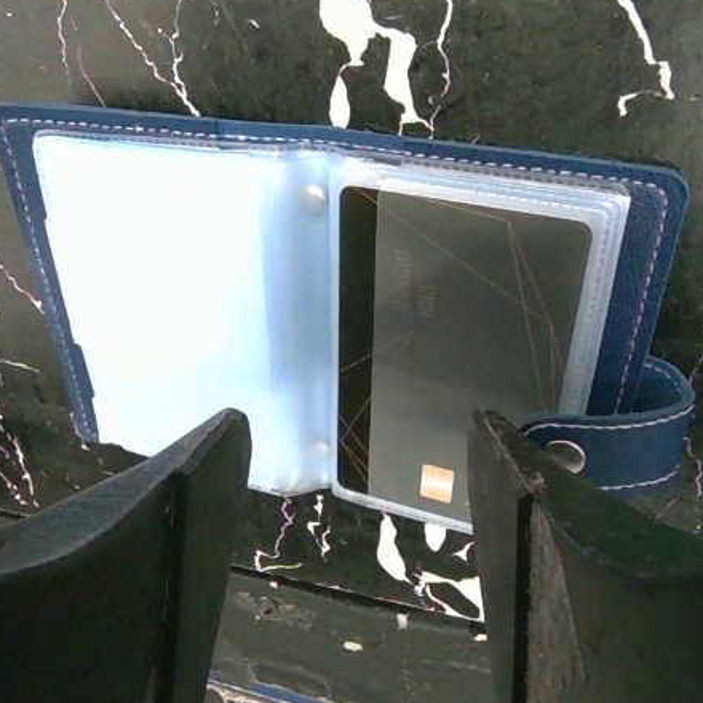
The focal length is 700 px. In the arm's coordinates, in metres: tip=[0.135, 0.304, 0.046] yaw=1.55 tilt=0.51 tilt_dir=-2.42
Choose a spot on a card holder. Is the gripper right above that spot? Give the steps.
Card holder: at (347, 281)
Going straight down, the gripper lands at: (388, 375)
Error right in the picture: about -0.010 m
Error up in the picture: about 0.023 m
Picture right, in the arm's axes = (cos(yaw), sin(yaw)) = (cos(1.55), sin(1.55)) = (0.021, 1.000)
Picture up, in the arm's axes = (-sin(yaw), cos(yaw)) = (-1.000, 0.021)
Move = error right * picture right + error up * picture up = -0.010 * (0.021, 1.000) + 0.023 * (-1.000, 0.021) = (-0.023, -0.010) m
New position = tip + move = (0.135, 0.304) + (-0.023, -0.010) = (0.112, 0.294) m
Length of the move = sqrt((-0.023)^2 + (-0.010)^2) = 0.025 m
Lined up (within 0.02 m)? 0.025 >= 0.02, so no
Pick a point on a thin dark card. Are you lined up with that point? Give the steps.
Thin dark card: at (460, 272)
Going straight down, the gripper lands at: (388, 375)
Error right in the picture: about 0.016 m
Error up in the picture: about 0.028 m
Picture right, in the arm's axes = (cos(yaw), sin(yaw)) = (cos(1.55), sin(1.55)) = (0.021, 1.000)
Picture up, in the arm's axes = (-sin(yaw), cos(yaw)) = (-1.000, 0.021)
Move = error right * picture right + error up * picture up = 0.016 * (0.021, 1.000) + 0.028 * (-1.000, 0.021) = (-0.028, 0.017) m
New position = tip + move = (0.135, 0.304) + (-0.028, 0.017) = (0.107, 0.321) m
Length of the move = sqrt((-0.028)^2 + 0.017^2) = 0.033 m
Lined up (within 0.02 m)? 0.033 >= 0.02, so no
